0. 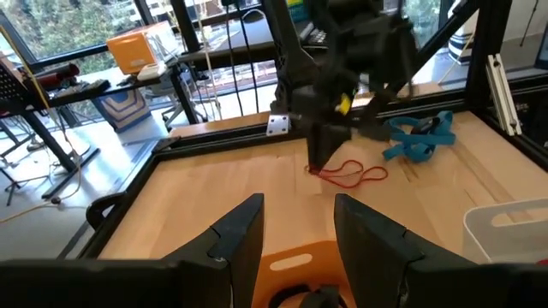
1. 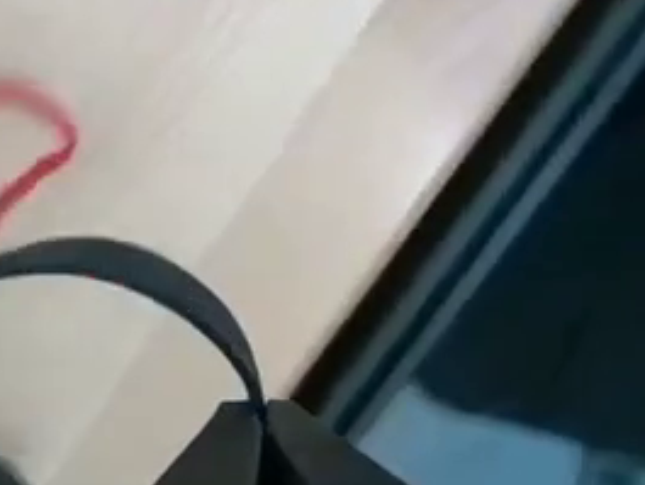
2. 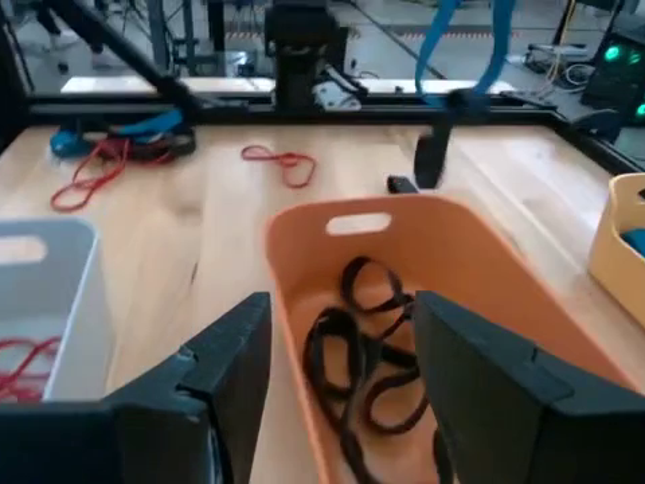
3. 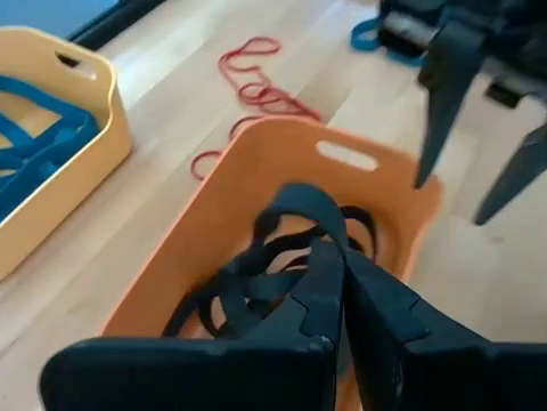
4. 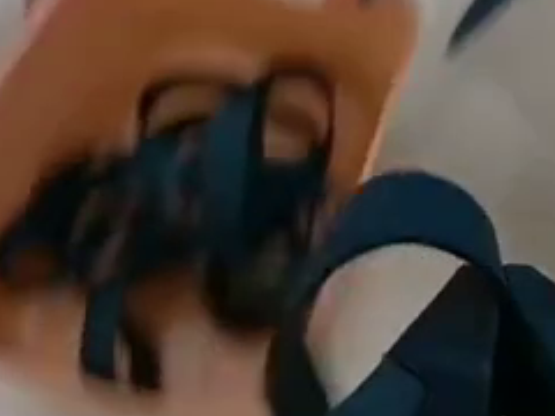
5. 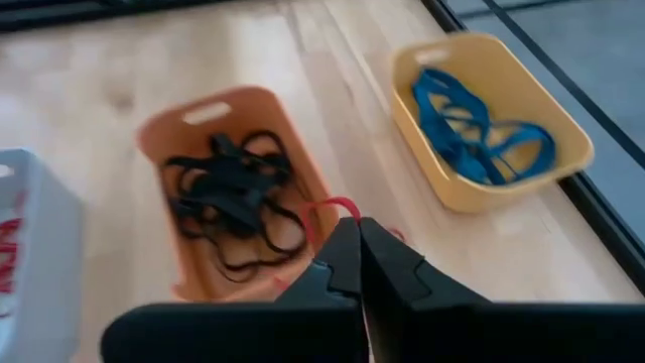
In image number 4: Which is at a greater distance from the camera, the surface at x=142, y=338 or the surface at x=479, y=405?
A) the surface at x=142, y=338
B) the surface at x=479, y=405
A)
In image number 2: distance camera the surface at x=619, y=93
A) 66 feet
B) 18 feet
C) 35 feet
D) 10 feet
D)
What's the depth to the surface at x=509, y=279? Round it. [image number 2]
1 foot
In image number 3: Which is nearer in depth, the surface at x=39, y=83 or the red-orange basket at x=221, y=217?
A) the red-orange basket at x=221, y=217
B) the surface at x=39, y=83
A)
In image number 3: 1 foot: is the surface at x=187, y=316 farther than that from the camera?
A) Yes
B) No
B)
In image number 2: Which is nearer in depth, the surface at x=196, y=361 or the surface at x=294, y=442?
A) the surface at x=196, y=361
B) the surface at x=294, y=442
A)
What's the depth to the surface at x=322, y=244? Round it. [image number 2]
1 foot
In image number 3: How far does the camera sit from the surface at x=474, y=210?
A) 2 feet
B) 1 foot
B)
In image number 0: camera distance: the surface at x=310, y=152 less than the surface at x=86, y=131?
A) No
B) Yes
B)
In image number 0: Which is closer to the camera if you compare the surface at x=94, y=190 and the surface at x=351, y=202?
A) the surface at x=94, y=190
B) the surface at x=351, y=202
B)
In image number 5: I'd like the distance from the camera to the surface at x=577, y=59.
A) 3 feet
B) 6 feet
B)
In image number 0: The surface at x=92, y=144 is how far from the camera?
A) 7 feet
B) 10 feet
B)
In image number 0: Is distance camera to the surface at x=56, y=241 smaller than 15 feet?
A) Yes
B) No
A)
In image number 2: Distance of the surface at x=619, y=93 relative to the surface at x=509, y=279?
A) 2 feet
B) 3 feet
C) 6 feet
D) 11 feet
D)
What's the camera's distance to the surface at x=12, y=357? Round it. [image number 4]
1 foot
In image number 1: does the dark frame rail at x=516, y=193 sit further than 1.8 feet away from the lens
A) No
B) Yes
A)
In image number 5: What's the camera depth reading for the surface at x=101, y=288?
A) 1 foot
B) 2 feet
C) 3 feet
A)
